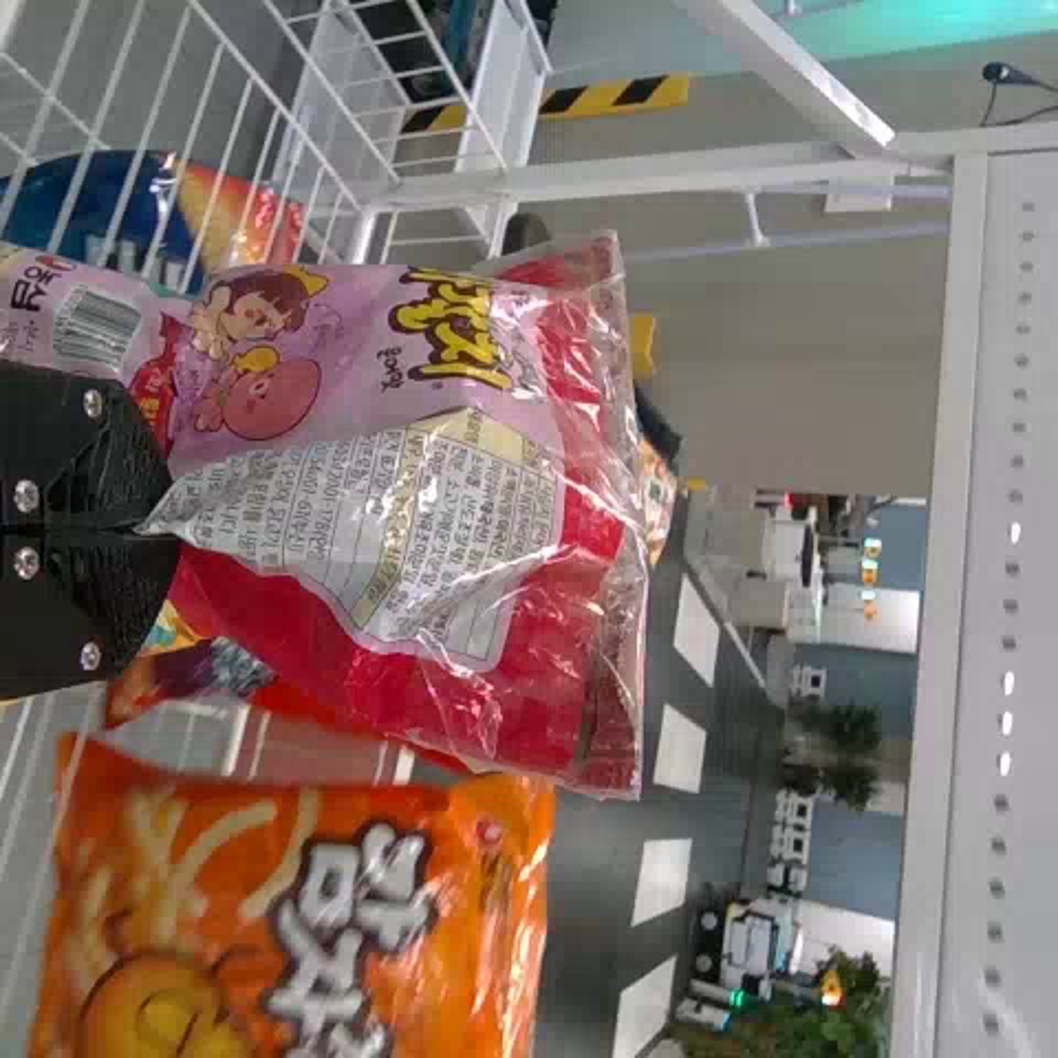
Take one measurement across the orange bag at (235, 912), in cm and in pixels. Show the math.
Actual size ≈ 21.1 cm
Opposite edges: (57, 896), (543, 941)
Size in the image = √((543 - 57)² + (941 - 896)²) = 488 px
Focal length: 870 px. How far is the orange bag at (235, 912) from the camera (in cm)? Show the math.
Distance from the camera = focal length × actual size / size in the image = 870 × 21.1 / 488 = 37.6 cm
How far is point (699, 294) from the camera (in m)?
1.663
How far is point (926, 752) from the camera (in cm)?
34.8
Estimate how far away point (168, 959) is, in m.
0.355
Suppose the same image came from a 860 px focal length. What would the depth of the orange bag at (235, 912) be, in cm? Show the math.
Distance from the camera = focal length × actual size / size in the image = 860 × 21.1 / 488 = 37.2 cm
